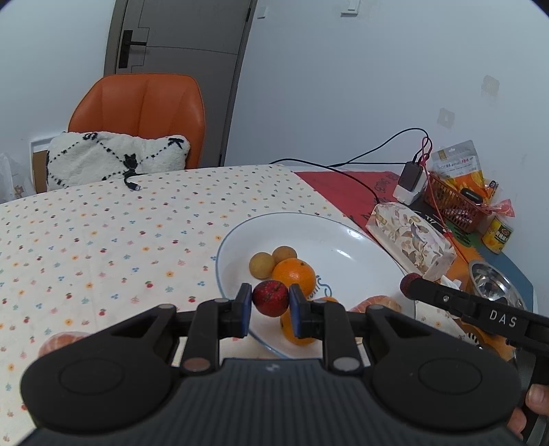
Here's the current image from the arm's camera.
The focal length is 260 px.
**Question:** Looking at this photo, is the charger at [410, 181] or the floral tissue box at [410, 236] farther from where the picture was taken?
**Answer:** the charger

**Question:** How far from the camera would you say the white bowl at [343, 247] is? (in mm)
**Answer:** 314 mm

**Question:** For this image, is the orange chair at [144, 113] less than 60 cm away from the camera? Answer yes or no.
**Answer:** no

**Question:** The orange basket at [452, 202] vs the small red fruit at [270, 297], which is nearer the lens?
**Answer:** the small red fruit

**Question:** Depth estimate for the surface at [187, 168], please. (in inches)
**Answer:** 29.0 in

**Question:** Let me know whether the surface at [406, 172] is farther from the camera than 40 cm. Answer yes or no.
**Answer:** yes

